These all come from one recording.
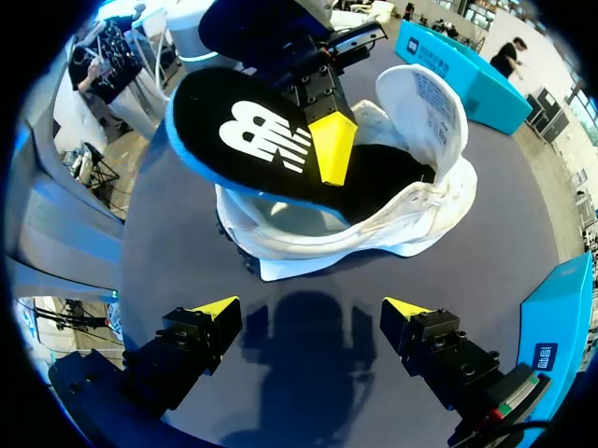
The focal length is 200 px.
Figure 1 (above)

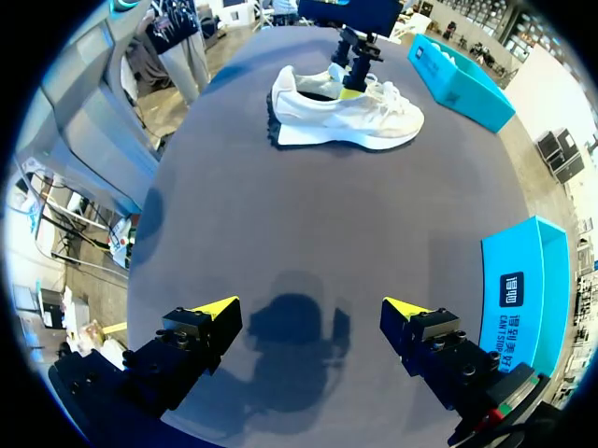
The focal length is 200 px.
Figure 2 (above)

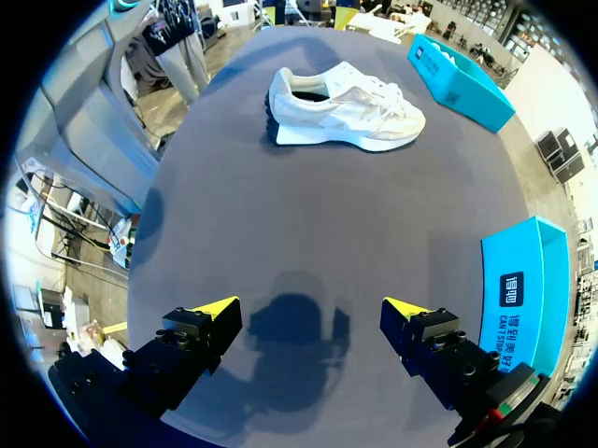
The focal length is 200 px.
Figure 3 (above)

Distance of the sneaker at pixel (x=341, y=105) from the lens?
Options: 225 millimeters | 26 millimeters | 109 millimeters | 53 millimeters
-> 225 millimeters
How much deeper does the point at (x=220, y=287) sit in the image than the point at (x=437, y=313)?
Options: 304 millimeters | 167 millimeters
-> 167 millimeters
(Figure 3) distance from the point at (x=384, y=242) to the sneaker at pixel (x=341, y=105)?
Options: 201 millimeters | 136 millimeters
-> 201 millimeters
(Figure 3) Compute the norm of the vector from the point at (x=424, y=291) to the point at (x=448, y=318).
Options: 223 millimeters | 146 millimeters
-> 223 millimeters
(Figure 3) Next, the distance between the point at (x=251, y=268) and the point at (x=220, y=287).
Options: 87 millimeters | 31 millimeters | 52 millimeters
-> 52 millimeters
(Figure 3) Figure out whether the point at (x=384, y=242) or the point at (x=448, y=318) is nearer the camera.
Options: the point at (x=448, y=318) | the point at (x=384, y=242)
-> the point at (x=448, y=318)
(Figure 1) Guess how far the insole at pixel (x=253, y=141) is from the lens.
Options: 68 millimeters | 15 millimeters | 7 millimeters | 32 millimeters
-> 68 millimeters
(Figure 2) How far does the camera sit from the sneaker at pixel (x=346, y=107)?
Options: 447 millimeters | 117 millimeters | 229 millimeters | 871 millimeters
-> 229 millimeters
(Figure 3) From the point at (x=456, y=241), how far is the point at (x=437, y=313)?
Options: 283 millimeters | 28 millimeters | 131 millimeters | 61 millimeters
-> 283 millimeters
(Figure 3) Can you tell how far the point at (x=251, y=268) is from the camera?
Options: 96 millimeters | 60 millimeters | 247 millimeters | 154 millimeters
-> 247 millimeters
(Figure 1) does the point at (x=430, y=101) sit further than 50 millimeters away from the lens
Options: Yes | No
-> Yes
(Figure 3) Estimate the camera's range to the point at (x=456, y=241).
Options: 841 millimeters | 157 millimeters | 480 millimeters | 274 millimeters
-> 274 millimeters
